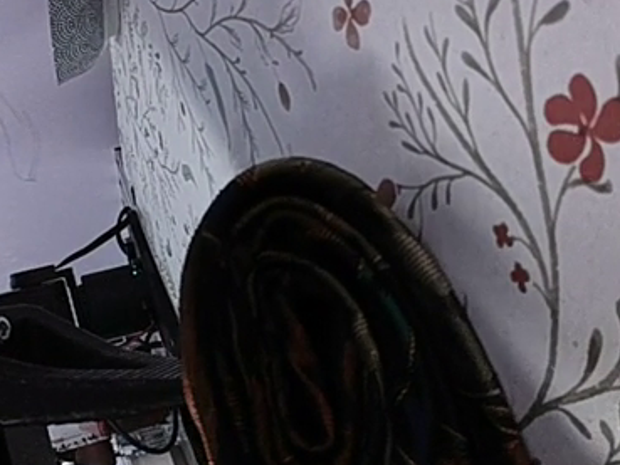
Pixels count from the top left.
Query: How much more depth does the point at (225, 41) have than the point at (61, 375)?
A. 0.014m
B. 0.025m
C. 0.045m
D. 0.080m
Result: D
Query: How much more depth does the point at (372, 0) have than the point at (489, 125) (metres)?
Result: 0.020m
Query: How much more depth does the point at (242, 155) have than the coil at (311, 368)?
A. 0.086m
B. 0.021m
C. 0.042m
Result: A
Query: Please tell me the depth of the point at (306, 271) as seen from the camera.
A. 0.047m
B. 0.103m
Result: B
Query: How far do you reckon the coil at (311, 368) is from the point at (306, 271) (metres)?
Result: 0.018m
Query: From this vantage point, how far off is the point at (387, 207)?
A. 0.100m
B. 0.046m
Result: A
